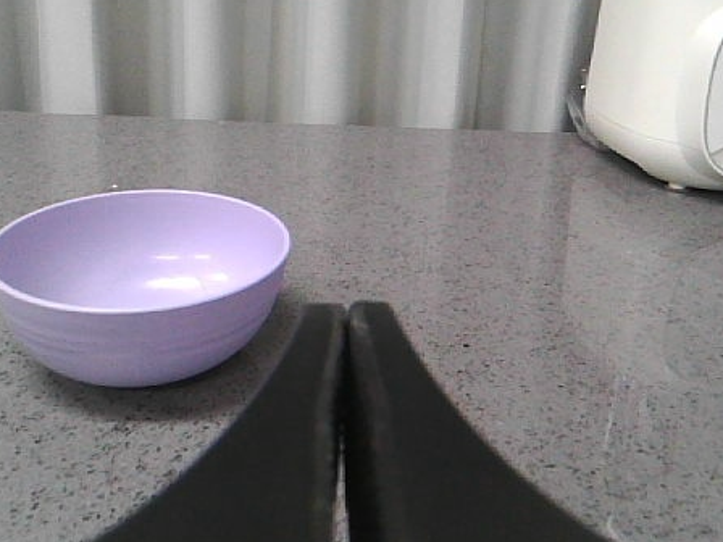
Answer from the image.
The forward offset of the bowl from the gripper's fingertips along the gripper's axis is 0.264 metres.
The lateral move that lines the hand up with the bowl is 0.108 metres to the left.
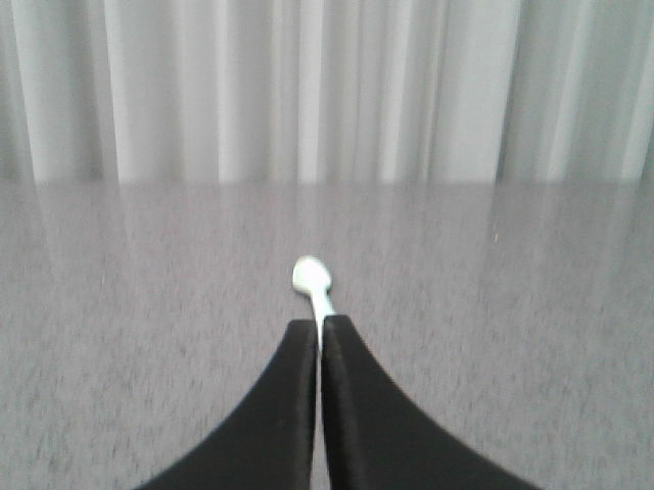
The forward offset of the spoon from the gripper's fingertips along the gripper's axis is 0.284 metres.
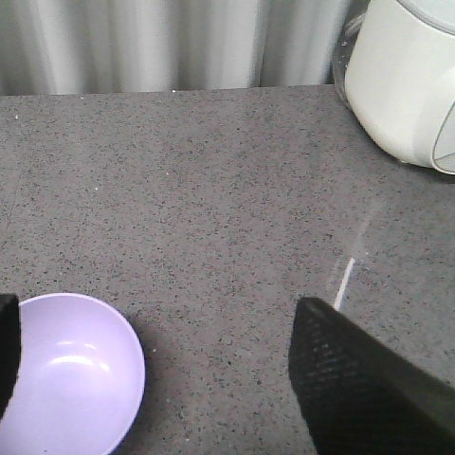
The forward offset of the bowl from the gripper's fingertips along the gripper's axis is 0.187 metres.
